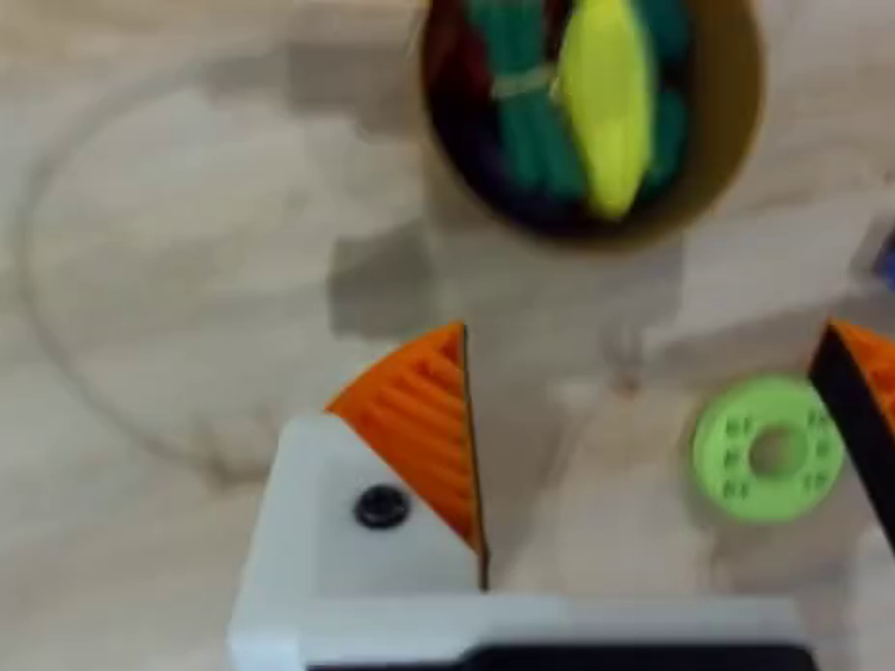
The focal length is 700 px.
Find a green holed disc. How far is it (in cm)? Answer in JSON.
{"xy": [770, 445], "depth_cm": 40.9}
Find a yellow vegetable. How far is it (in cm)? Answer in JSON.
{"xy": [606, 49], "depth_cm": 28.2}
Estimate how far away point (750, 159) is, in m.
0.396
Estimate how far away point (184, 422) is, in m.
0.367
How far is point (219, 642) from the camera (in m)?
0.381
